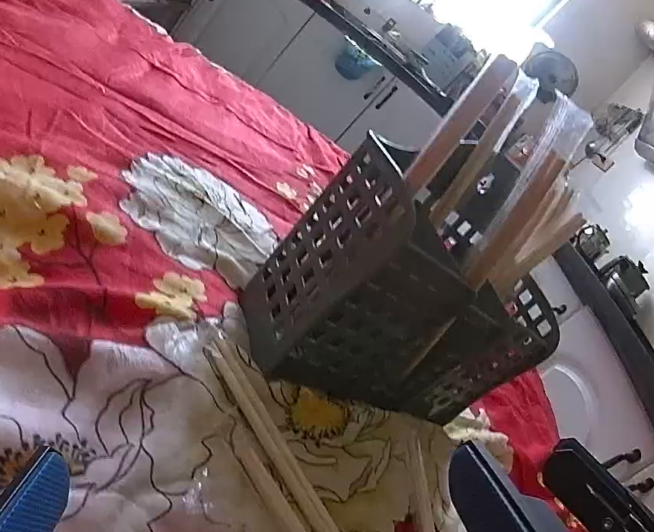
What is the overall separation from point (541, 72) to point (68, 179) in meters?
2.563

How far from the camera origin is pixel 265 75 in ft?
6.013

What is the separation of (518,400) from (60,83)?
534mm

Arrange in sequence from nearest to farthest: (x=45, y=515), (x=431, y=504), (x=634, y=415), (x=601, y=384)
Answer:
(x=45, y=515) < (x=431, y=504) < (x=634, y=415) < (x=601, y=384)

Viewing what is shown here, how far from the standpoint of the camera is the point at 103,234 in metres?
0.215

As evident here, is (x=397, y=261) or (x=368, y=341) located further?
(x=368, y=341)

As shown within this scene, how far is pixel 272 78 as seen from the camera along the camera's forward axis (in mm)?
1842

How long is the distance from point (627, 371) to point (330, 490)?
68.8 centimetres

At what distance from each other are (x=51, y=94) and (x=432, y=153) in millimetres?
248

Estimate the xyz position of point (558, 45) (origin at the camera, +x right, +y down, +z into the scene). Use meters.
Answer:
(1.287, -1.213, 2.128)

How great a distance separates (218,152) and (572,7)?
8.528 feet

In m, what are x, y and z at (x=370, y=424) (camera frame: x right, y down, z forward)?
(0.025, 0.085, 0.247)

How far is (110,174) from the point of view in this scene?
0.826ft

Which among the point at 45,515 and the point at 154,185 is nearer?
the point at 45,515

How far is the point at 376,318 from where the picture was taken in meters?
0.225

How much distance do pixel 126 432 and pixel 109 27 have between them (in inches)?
17.59

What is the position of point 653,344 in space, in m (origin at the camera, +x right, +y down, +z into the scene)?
(1.038, 0.197, 1.198)

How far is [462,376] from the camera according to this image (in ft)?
0.947

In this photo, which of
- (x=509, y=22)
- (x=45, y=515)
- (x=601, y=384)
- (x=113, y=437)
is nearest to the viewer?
(x=45, y=515)

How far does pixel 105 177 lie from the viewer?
0.792ft

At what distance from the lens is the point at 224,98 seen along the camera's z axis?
487 mm

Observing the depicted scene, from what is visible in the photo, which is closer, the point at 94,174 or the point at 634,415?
the point at 94,174

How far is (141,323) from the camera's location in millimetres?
198
